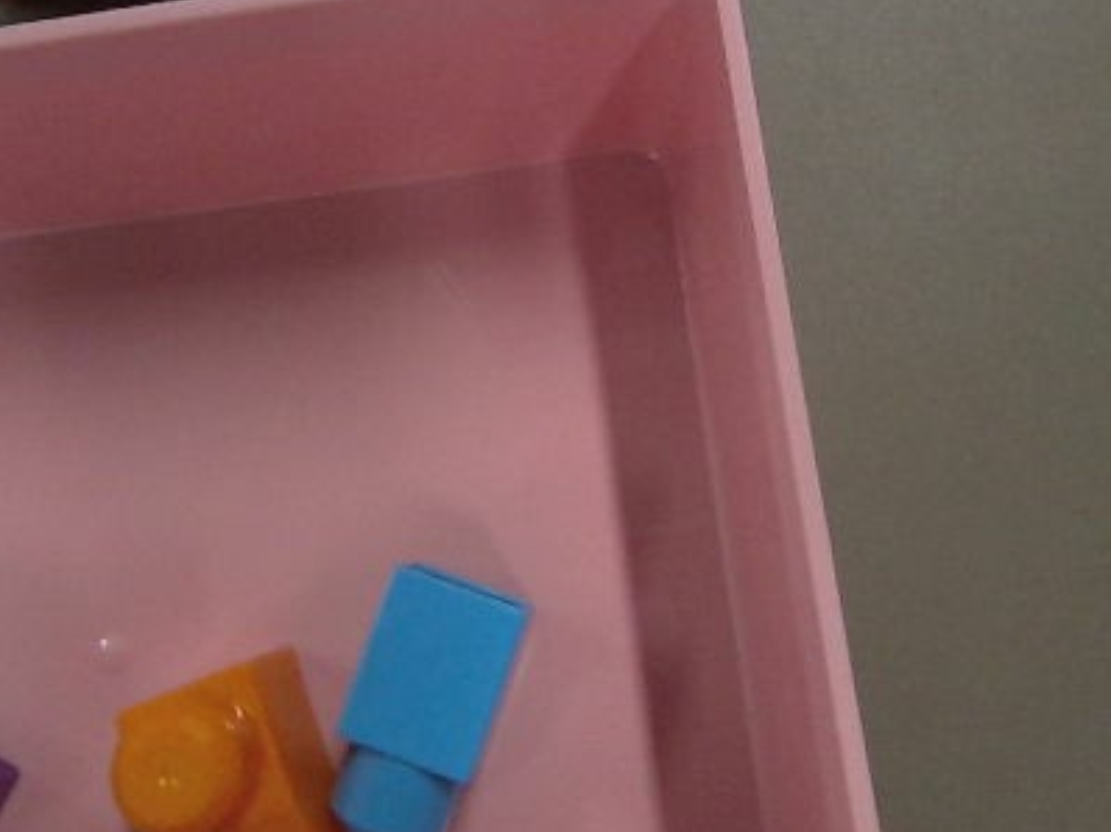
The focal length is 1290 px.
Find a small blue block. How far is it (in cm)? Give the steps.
Position in the image: (428, 691)
Endpoints: (353, 691), (485, 738)
Span in the image = sqrt((485 - 353)^2 + (738 - 691)^2) = 140 px
Actual span: about 3.0 cm
Depth = focal length * actual span / span in the image = 1290 * 3.0 / 140 = 27.6 cm
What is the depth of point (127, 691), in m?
0.315
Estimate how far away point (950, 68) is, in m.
0.339
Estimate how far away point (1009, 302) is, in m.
0.323
